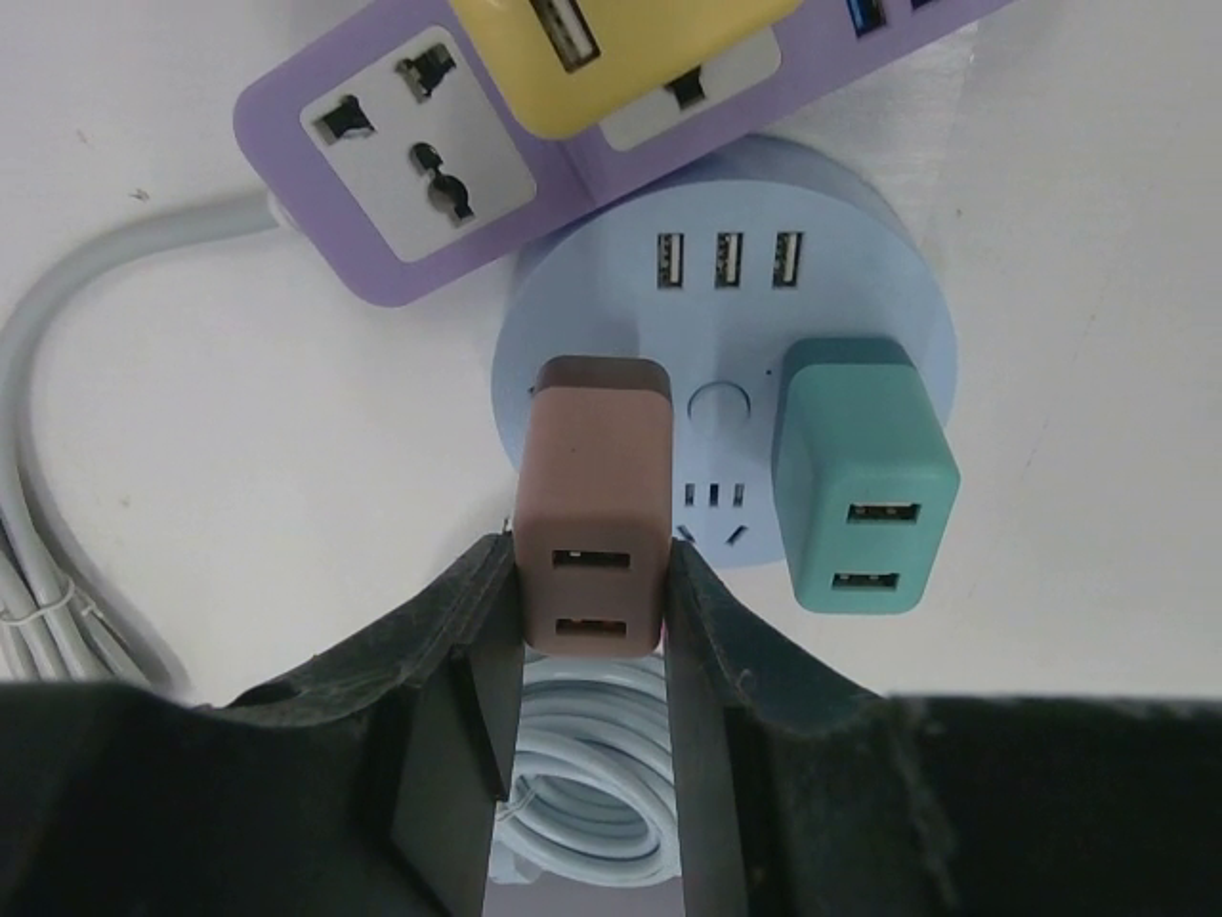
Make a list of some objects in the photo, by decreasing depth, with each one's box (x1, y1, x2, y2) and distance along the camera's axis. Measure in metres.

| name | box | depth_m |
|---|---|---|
| coiled white cable | [495, 657, 680, 888] | 0.313 |
| coiled white cable | [0, 193, 279, 682] | 0.251 |
| round blue power strip | [493, 138, 957, 567] | 0.156 |
| purple power strip | [235, 0, 1010, 306] | 0.152 |
| teal usb charger | [773, 338, 960, 613] | 0.135 |
| yellow usb charger | [451, 0, 802, 139] | 0.092 |

